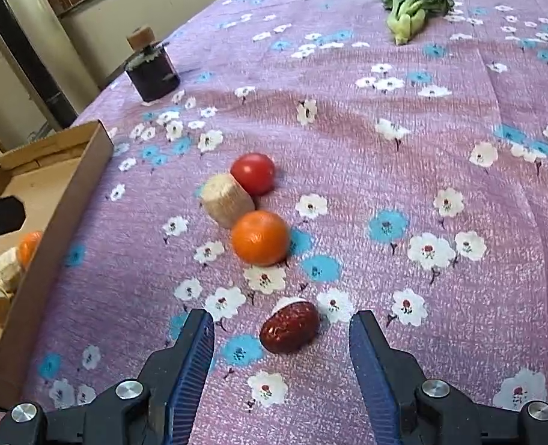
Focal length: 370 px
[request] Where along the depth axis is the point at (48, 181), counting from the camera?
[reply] ~38.2 centimeters
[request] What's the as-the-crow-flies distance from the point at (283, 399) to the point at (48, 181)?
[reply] ~37.4 centimeters
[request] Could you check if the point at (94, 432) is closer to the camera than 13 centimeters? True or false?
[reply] true
